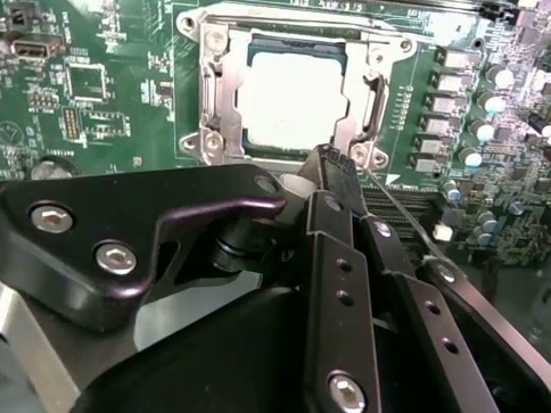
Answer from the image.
* **depth at the spot at pixel (x=539, y=217) (cm):** 24.5
* **real distance the spot at pixel (x=474, y=102) to the spot at pixel (x=414, y=30) (cm):** 4.6
* **the spot at pixel (x=289, y=322) distance from viewpoint (cm):** 8.0
